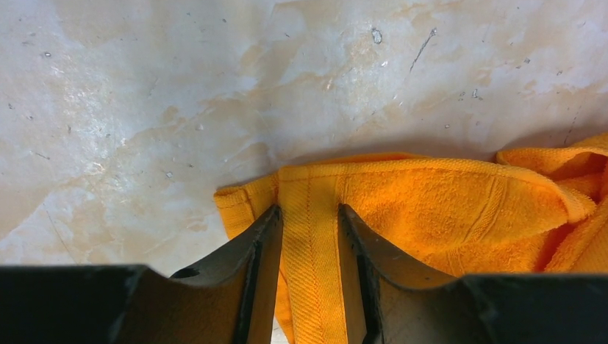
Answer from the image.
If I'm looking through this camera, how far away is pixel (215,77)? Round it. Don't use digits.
twelve centimetres

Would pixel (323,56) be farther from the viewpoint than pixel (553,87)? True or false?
false

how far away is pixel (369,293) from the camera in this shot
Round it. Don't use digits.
seven centimetres

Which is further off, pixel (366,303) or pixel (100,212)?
pixel (100,212)

